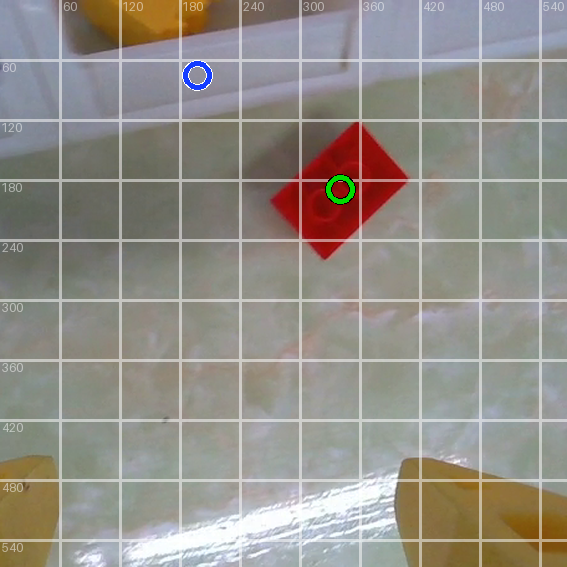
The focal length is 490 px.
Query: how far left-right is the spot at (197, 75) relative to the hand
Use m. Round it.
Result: 0.01 metres to the left
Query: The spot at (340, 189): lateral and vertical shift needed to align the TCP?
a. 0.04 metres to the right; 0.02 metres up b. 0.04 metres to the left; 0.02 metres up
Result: a
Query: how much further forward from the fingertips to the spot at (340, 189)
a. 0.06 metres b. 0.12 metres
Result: b
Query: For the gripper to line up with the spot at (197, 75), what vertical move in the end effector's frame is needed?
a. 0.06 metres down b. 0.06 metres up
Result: b
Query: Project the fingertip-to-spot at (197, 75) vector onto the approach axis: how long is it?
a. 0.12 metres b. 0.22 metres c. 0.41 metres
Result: a
